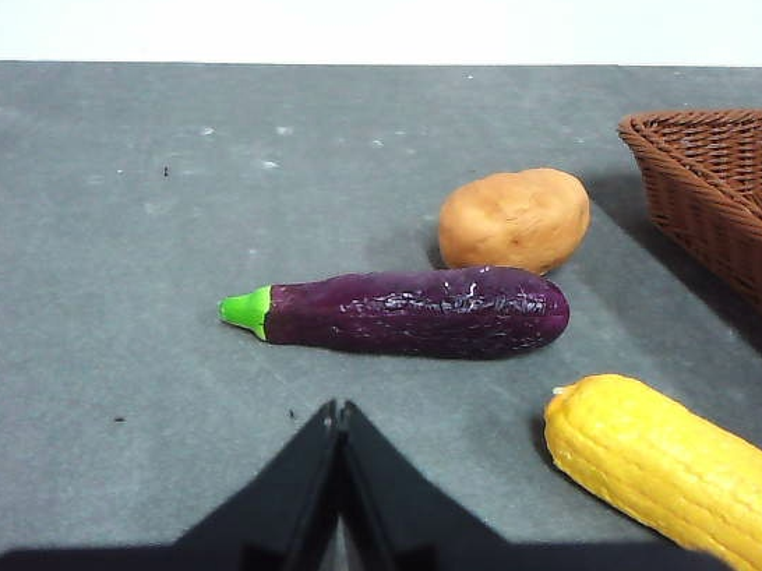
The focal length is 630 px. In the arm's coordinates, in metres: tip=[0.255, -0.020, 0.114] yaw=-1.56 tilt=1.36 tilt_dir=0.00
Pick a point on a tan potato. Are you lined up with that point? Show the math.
Tan potato: at (512, 219)
Where the gripper would land if lowered straight down: below the image
Error right in the image ≈ 0.096 m
Error up in the image ≈ 0.208 m
Image right, in the arm's axes = (cos(yaw), sin(yaw)) = (cos(-1.56), sin(-1.56)) = (0.011, -1.000)
Image up, in the arm's axes = (-sin(yaw), cos(yaw)) = (1.000, 0.011)
Move = error right · image right + error up · image up = 0.096 · (0.011, -1.000) + 0.208 · (1.000, 0.011) = (0.209, -0.094) m
New position = tip + move = (0.255, -0.020) + (0.209, -0.094) = (0.464, -0.114) m
Length of the move = √(0.209² + (-0.094)²) = 0.229 m
Lined up (within 0.02 m)? 0.229 ≥ 0.02, so no
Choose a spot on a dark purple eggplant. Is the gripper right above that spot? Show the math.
Dark purple eggplant: at (420, 312)
Where the gripper would land if lowered straight down: below the image
Error right in the image ≈ 0.043 m
Error up in the image ≈ 0.147 m
Image right, in the arm's axes = (cos(yaw), sin(yaw)) = (cos(-1.56), sin(-1.56)) = (0.011, -1.000)
Image up, in the arm's axes = (-sin(yaw), cos(yaw)) = (1.000, 0.011)
Move = error right · image right + error up · image up = 0.043 · (0.011, -1.000) + 0.147 · (1.000, 0.011) = (0.147, -0.041) m
New position = tip + move = (0.255, -0.020) + (0.147, -0.041) = (0.402, -0.061) m
Length of the move = √(0.147² + (-0.041)²) = 0.153 m
Lined up (within 0.02 m)? 0.153 ≥ 0.02, so no
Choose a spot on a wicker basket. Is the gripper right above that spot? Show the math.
Wicker basket: at (713, 190)
Where the gripper would land if lowered straight down: below the image
Error right in the image ≈ 0.205 m
Error up in the image ≈ 0.224 m
Image right, in the arm's axes = (cos(yaw), sin(yaw)) = (cos(-1.56), sin(-1.56)) = (0.011, -1.000)
Image up, in the arm's axes = (-sin(yaw), cos(yaw)) = (1.000, 0.011)
Move = error right · image right + error up · image up = 0.205 · (0.011, -1.000) + 0.224 · (1.000, 0.011) = (0.226, -0.203) m
New position = tip + move = (0.255, -0.020) + (0.226, -0.203) = (0.481, -0.223) m
Length of the move = √(0.226² + (-0.203)²) = 0.304 m
Lined up (within 0.02 m)? 0.304 ≥ 0.02, so no
